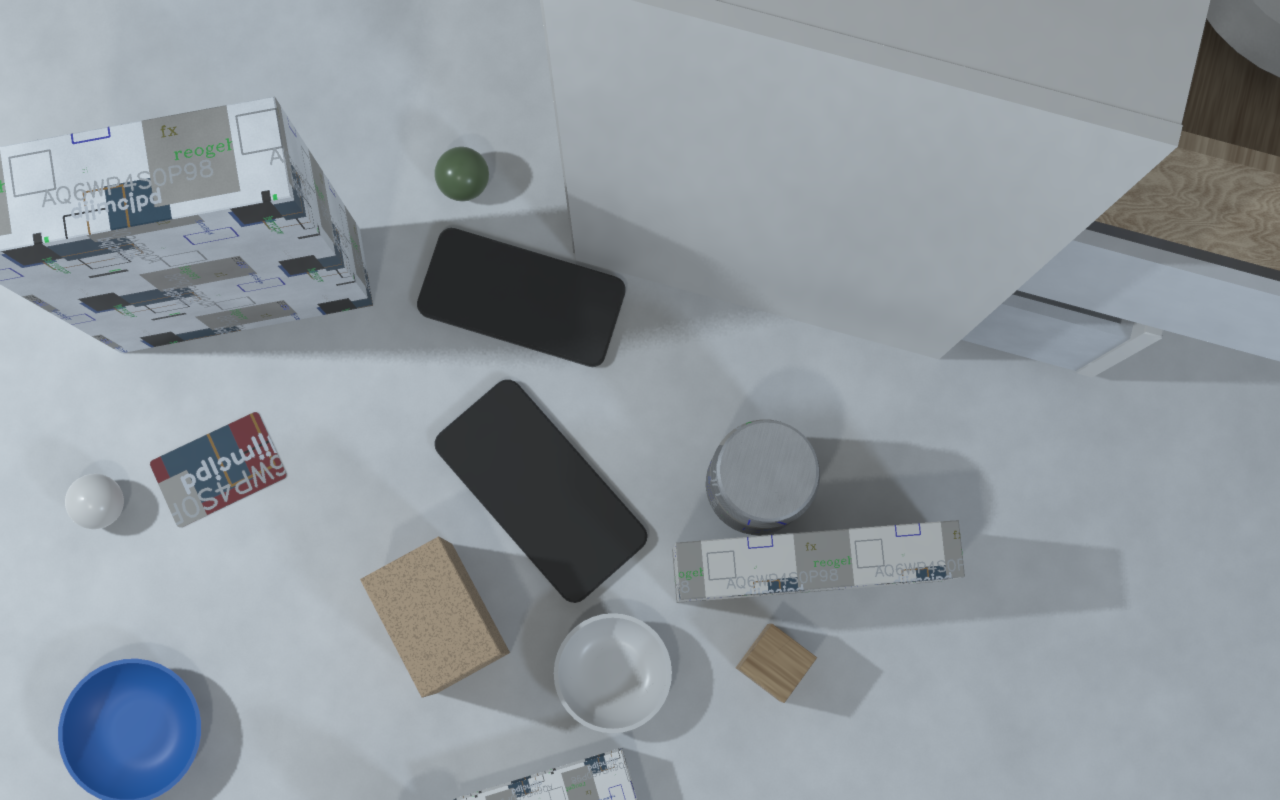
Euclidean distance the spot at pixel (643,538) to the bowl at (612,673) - 98 mm.
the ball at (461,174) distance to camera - 1133 mm.
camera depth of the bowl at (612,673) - 1115 mm.
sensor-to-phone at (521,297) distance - 1151 mm.
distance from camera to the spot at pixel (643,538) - 1126 mm.
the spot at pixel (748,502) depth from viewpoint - 1041 mm.
